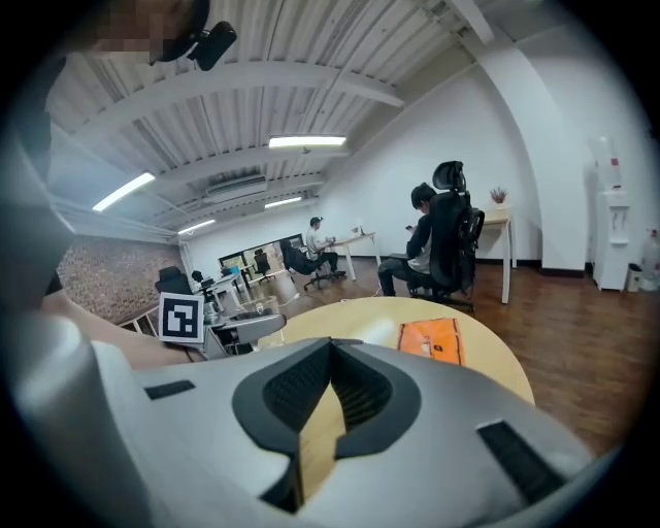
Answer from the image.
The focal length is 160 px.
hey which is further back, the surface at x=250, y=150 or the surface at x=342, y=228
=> surface at x=342, y=228
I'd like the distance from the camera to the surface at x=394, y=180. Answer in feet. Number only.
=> 8.5
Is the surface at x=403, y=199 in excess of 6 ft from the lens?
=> Yep.
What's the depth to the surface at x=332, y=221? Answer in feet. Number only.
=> 16.8
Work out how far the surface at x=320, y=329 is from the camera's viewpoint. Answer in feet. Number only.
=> 1.4
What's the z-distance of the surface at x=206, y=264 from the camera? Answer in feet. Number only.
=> 14.2
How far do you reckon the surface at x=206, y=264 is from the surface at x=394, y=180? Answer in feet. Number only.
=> 18.9
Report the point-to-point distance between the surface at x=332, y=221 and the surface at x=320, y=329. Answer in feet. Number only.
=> 16.2
